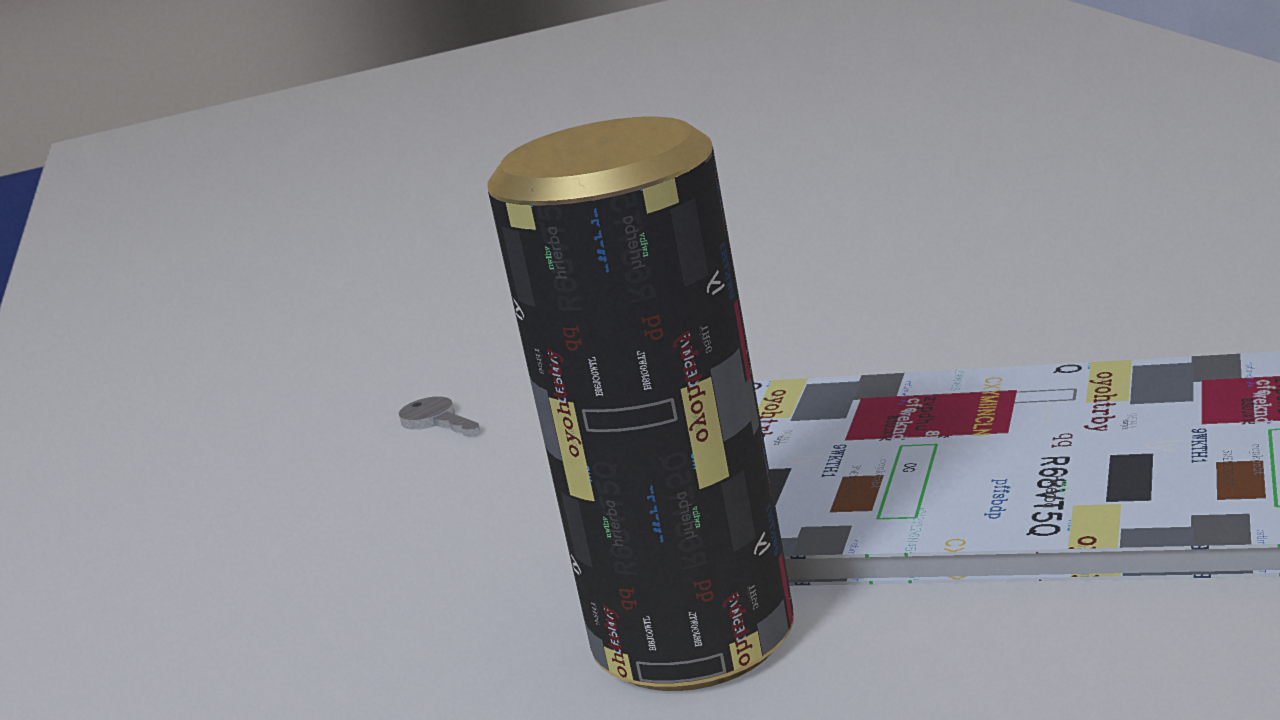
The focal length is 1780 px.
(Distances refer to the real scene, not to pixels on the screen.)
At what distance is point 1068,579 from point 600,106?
2.024 ft

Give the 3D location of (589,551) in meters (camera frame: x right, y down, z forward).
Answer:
(-0.012, 0.046, 0.430)

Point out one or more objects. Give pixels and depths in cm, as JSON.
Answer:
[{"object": "key", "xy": [436, 416], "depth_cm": 62.6}]

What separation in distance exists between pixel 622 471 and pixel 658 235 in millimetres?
58

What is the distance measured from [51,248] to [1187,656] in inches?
27.91

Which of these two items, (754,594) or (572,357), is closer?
(572,357)

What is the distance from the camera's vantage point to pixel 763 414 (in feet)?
1.843

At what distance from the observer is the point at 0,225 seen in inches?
167.99

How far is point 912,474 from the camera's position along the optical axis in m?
0.505

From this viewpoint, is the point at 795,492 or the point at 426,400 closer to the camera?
the point at 795,492

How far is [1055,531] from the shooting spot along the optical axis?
46.0 cm

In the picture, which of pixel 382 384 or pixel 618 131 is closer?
pixel 618 131

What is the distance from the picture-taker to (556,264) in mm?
397

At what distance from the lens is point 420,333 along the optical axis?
28.32 inches

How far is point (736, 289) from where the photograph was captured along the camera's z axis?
42.1 centimetres

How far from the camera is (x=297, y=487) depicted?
0.599 metres

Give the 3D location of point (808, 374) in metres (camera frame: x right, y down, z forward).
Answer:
(0.058, 0.005, 0.608)

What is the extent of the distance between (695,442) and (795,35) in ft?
2.384
